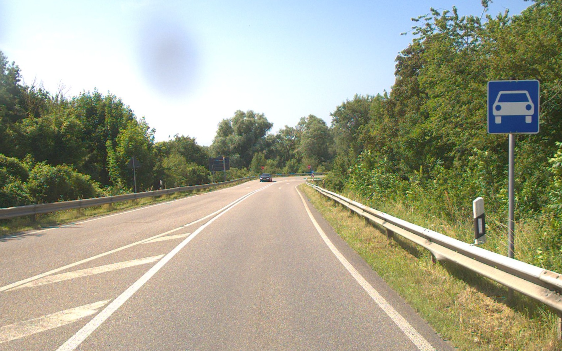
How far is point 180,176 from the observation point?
69.0 metres

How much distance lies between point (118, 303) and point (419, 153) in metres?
29.4

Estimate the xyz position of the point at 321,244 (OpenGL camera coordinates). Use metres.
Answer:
(0.94, -1.54, -13.32)

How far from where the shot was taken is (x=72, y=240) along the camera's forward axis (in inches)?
565

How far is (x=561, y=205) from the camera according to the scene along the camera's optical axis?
10223mm

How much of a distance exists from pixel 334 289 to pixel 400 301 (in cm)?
114

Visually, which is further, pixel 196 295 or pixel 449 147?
pixel 449 147

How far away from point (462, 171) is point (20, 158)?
28.9 m

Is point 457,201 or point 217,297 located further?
point 457,201

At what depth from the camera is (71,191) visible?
1294 inches

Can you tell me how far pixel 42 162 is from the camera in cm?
3904

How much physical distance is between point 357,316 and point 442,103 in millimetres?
26903

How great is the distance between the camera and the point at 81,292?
7.62 metres

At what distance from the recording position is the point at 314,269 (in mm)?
9733

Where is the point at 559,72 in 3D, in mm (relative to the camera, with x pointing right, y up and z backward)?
(8387, 2949, -17398)

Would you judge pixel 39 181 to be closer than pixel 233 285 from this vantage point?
No

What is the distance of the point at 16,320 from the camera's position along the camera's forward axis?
19.9 feet

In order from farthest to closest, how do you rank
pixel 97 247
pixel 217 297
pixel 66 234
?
pixel 66 234, pixel 97 247, pixel 217 297

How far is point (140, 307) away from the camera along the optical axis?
675cm

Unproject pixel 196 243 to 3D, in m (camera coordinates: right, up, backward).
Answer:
(-1.99, -1.51, -13.38)

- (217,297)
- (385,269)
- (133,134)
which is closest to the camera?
(217,297)

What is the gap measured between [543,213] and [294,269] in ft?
19.9

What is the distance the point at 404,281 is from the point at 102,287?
4292 mm
